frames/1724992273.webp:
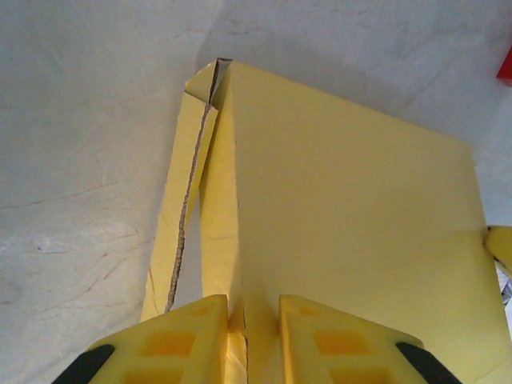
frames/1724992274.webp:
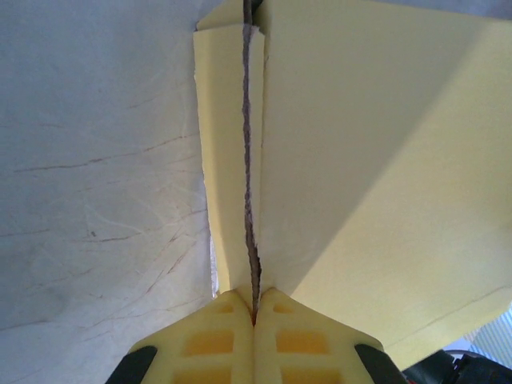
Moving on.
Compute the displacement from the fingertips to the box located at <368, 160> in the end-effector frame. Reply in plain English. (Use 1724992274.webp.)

4.2 cm to the right, 3.2 cm up and 4.1 cm forward to reach the box located at <368, 160>.

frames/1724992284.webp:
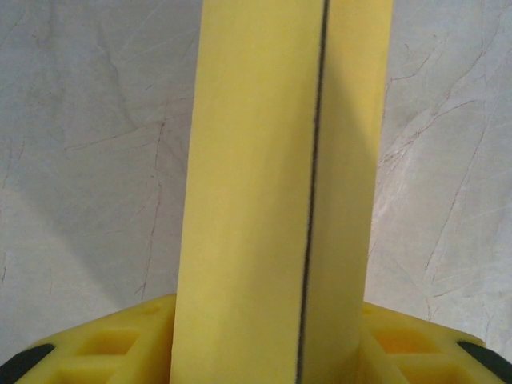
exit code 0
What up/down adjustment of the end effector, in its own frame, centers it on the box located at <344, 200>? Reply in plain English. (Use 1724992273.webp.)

About 1.6 cm up.

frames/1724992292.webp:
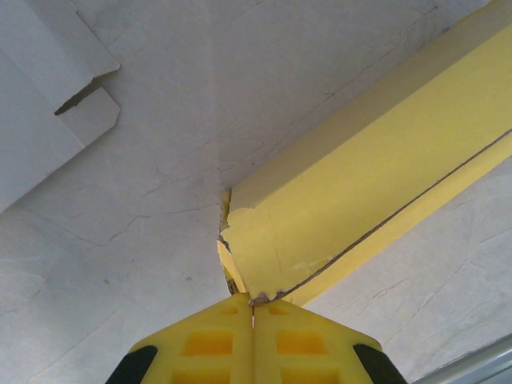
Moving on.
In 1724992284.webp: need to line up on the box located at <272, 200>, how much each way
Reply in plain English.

Shift it 0.3 cm to the right and 4.6 cm up.

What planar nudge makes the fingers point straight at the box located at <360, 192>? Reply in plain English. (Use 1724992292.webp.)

About 3.4 cm to the right and 2.8 cm up.

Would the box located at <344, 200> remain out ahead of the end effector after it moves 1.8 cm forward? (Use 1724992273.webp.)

yes

